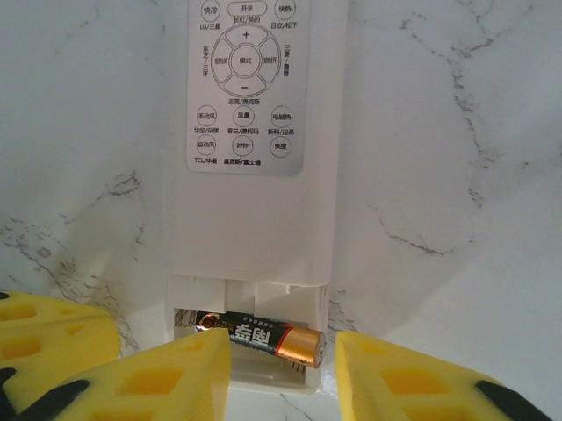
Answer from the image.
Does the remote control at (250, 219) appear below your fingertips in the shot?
No.
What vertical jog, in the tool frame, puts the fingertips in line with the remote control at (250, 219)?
It's 1 in up in the gripper's frame.
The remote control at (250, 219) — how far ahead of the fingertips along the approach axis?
It's 1 in.
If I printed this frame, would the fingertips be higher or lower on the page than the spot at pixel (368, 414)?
The fingertips are higher in the frame.
